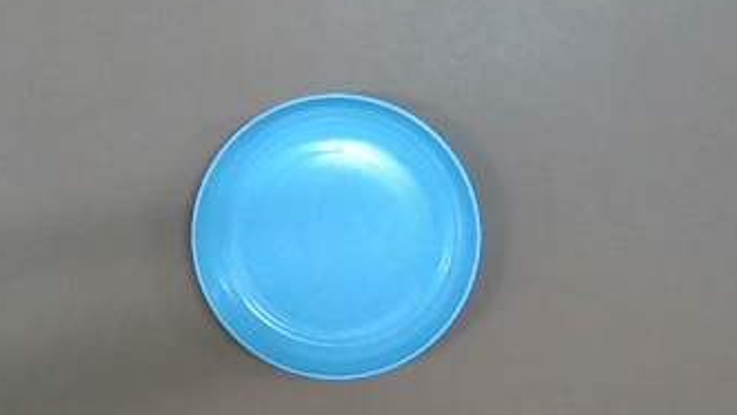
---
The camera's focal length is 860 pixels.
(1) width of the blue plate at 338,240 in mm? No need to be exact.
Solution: 199 millimetres
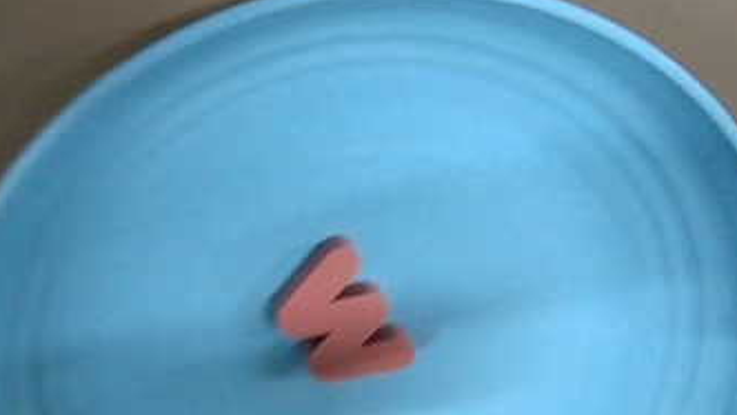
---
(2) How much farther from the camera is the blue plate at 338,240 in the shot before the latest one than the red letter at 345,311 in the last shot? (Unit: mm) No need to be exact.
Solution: 411 millimetres
